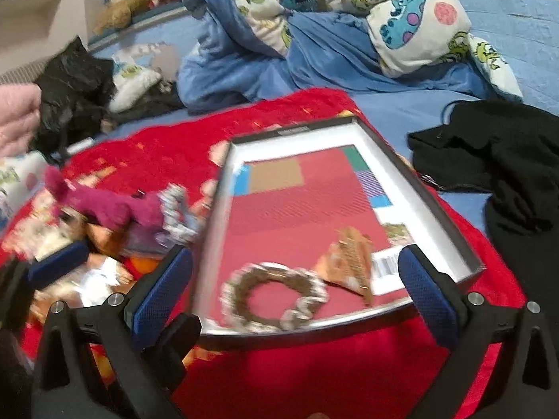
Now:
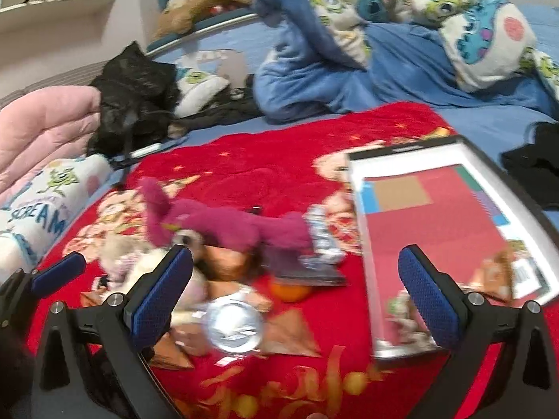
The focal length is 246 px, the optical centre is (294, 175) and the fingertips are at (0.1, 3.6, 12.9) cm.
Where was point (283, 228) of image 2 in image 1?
[144, 207]
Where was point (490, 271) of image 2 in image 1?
[333, 257]
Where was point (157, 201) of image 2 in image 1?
[54, 187]
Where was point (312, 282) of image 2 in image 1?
[156, 256]
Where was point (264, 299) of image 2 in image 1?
[126, 272]
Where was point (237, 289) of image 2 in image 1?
[105, 263]
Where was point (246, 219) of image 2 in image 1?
[117, 200]
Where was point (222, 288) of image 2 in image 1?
[95, 262]
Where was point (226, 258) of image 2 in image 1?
[100, 234]
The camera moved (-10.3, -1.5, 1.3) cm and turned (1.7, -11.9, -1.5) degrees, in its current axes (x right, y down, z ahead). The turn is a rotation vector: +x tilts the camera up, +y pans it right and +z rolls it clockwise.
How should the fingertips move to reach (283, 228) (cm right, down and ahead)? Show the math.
In image 1: (144, 207)
Lens distortion: too large to triangulate
Estimated depth ≈ 24.3 cm
Right of the camera = (x − centre x) × depth / focal length = (283 − 294) × 24.3 / 246 = -1.1 cm
Down from the camera = (y − centre y) × depth / focal length = (228 − 175) × 24.3 / 246 = 5.2 cm
Offset = (right, down, depth) − fingertips = (-1.1, 5.2, 24.3) − (0.1, 3.6, 12.9) = (-1.2, 1.6, 11.4) cm
Would closing now pinch that exact spot? no
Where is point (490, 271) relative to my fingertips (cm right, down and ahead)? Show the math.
In image 1: (333, 257)
Lens distortion: too large to triangulate
Estimated depth ≈ 14.6 cm
Right of the camera ≈ 16.6 cm
Down from the camera ≈ 8.1 cm
Offset = (right, down, depth) − fingertips = (16.6, 8.1, 14.6) − (0.1, 3.6, 12.9) = (16.5, 4.5, 1.7) cm
Would closing now pinch that exact spot? no
